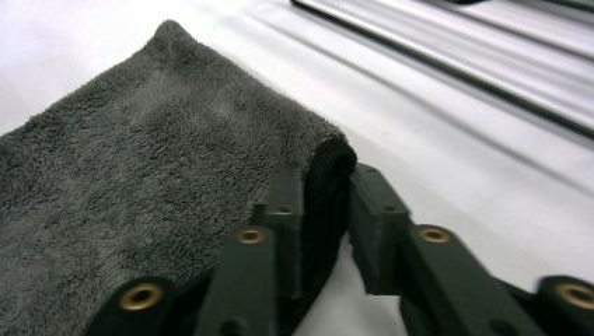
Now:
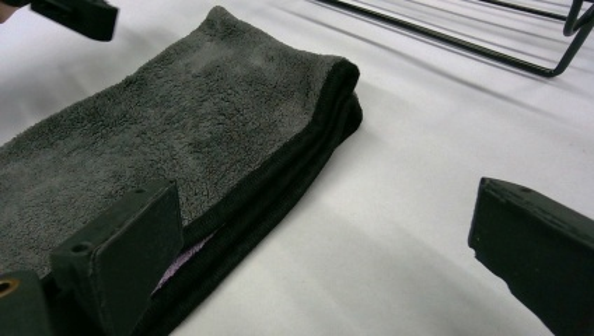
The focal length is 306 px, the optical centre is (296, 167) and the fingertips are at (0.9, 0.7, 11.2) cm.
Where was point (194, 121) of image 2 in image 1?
[128, 210]
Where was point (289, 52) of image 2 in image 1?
[266, 99]
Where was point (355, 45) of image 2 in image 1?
[354, 80]
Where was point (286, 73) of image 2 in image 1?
[263, 134]
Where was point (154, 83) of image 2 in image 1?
[77, 135]
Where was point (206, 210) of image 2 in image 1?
out of view
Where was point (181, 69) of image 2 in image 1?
[116, 117]
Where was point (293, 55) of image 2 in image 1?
[272, 104]
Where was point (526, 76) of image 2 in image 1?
[585, 145]
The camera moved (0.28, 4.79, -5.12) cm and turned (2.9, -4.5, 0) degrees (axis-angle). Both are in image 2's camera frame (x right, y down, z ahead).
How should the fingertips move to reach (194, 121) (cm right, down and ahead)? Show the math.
Same point in image 1: (128, 210)
Lens distortion: small
Corrected for the turn = (128, 210) rotated by (-2.9, 4.5, 0) degrees = (157, 224)
Disparity in y = 224 - 121 = 103 px
Pixels from centre = 224 - 167 = 57 px
Depth = (focal length · move down - pixels from centre · move ahead) / disparity = (306 · 4.79 - 57 · (-5.12)) / 103 = (1465.74 - (-291.84)) / 103 = 1757.58 / 103 = 17.1 cm
Right of the camera = (x - centre x) · depth / focal length = (194 - 296) · 17.1 / 306 = -5.7 cm
Down from the camera = (y - centre y) · depth / focal length = (121 - 167) · 17.1 / 306 = -2.6 cm
From the fingertips = (right, down, depth) - fingertips = (-5.7, -2.6, 17.1) - (0.9, 0.7, 11.2) = (-6.6, -3.3, 5.9) cm
If I closed now, would that point be between the fingertips? no
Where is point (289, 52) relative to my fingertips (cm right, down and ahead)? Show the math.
Same point in image 1: (266, 99)
Lens distortion: small
Corrected for the turn = (266, 99) rotated by (-2.9, 4.5, 0) degrees = (290, 115)
Disparity in y = 115 - 52 = 63 px
Pixels from centre = 115 - 167 = -52 px
Depth = (focal length · move down - pixels from centre · move ahead) / disparity = (306 · 4.79 - (-52) · (-5.12)) / 63 = (1465.74 - 266.24) / 63 = 1199.5 / 63 = 19.0 cm
Right of the camera = (x - centre x) · depth / focal length = (289 - 296) · 19.0 / 306 = -0.4 cm
Down from the camera = (y - centre y) · depth / focal length = (52 - 167) · 19.0 / 306 = -7.1 cm
From the fingertips = (right, down, depth) - fingertips = (-0.4, -7.1, 19.0) - (0.9, 0.7, 11.2) = (-1.3, -7.8, 7.8) cm
If I closed now, would that point be between the fingertips? no
